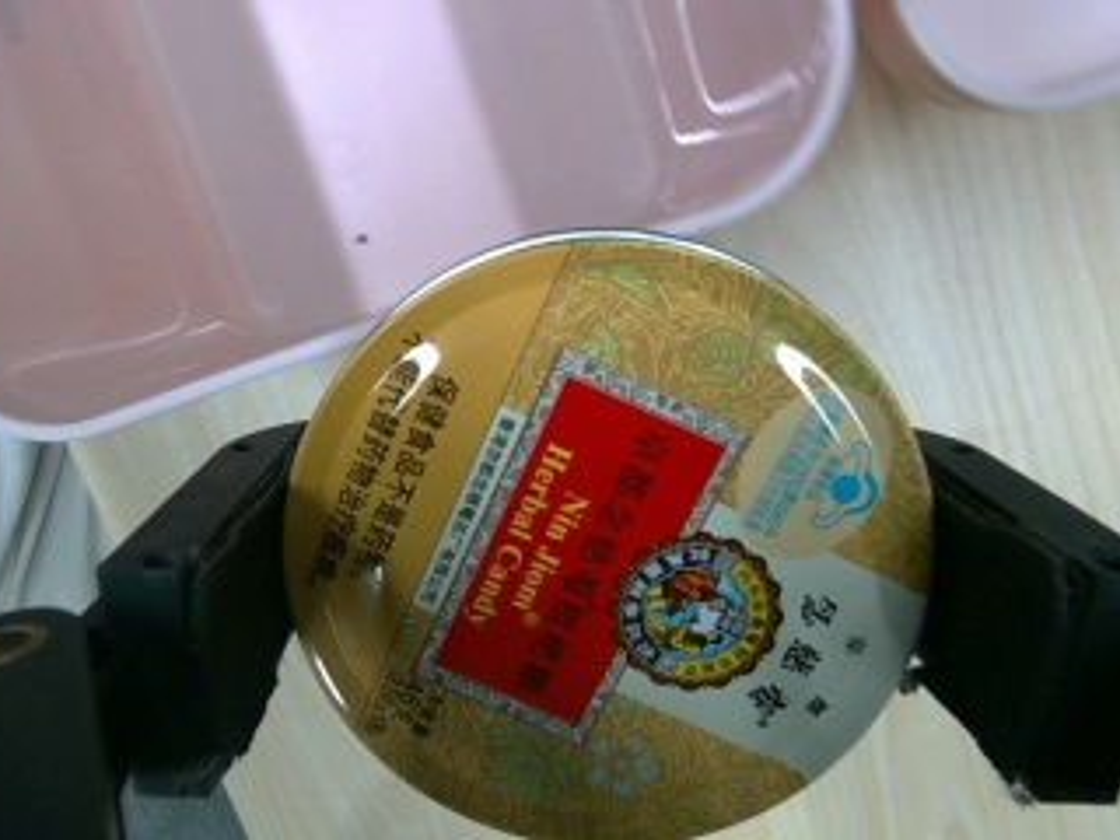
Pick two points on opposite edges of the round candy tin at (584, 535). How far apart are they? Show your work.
True span ≈ 6.1 cm
Opposite edges: (288, 535), (929, 535)
Apparent span = 929 - 288 = 641 px
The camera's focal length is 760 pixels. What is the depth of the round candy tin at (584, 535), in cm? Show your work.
Depth = focal length · true span / apparent span = 760 · 6.1 / 641 = 7.2 cm
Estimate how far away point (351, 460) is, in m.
0.072
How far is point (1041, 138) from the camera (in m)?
0.233
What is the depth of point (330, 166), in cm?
23.8
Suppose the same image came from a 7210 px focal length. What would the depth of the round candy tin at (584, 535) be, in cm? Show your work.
Depth = focal length · true span / apparent span = 7210 · 6.1 / 641 = 68.6 cm
